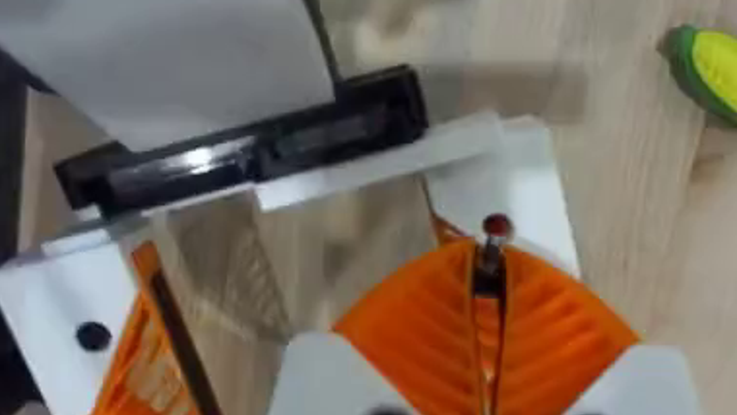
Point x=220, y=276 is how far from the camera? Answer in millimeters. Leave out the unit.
409
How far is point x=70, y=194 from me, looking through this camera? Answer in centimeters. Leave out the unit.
20.6
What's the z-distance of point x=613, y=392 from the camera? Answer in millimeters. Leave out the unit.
141
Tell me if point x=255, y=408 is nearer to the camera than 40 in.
Yes.
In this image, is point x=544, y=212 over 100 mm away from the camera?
Yes.
